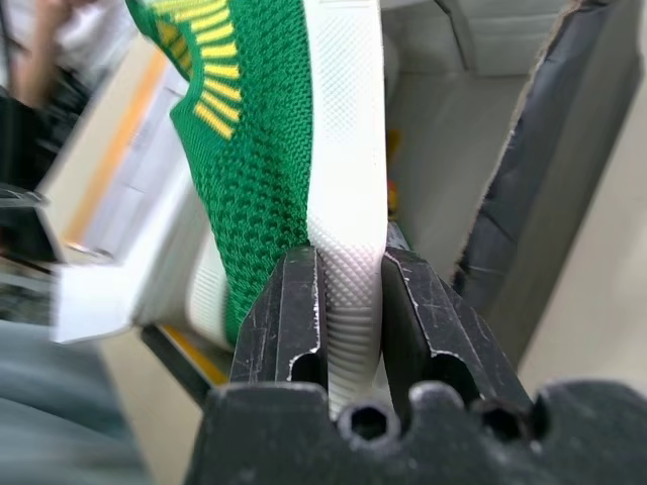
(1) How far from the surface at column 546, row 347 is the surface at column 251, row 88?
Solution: 4.8 in
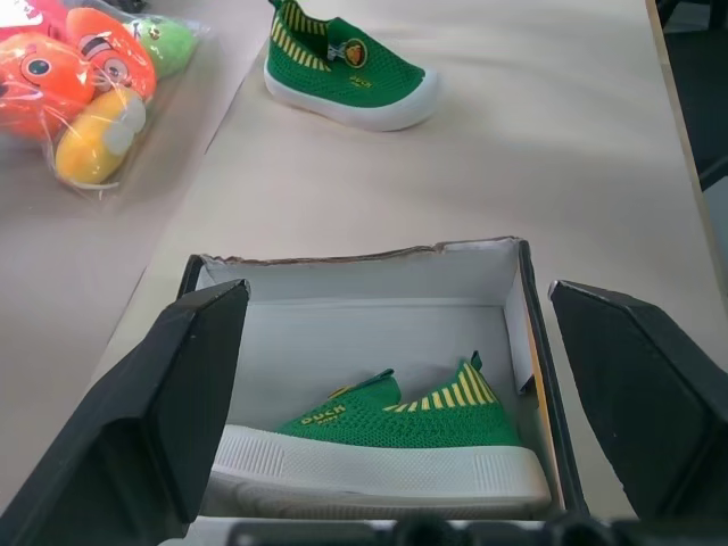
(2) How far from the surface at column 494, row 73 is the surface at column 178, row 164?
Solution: 10.6 in
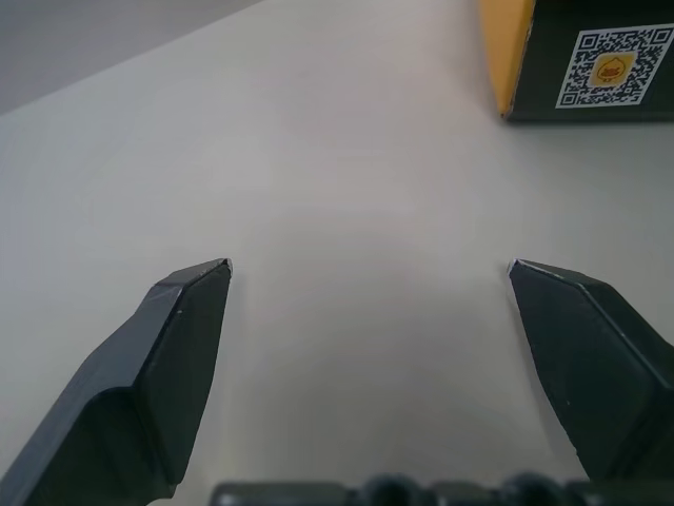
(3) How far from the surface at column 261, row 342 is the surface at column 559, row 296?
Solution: 2.6 in
